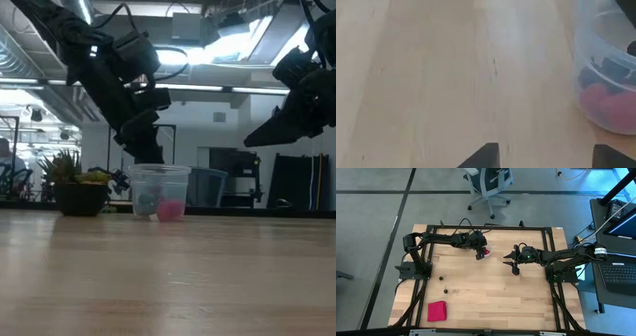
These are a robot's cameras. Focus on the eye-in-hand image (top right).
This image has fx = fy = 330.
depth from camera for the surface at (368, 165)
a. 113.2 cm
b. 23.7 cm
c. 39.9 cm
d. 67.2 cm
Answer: b.
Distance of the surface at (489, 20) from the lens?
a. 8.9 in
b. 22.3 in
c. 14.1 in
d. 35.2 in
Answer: c.
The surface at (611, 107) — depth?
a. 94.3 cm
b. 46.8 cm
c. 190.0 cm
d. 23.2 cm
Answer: d.
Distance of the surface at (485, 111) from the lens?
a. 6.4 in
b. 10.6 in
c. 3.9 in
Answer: b.
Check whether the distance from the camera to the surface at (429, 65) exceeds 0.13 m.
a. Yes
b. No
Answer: a.
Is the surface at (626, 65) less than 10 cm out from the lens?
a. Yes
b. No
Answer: b.
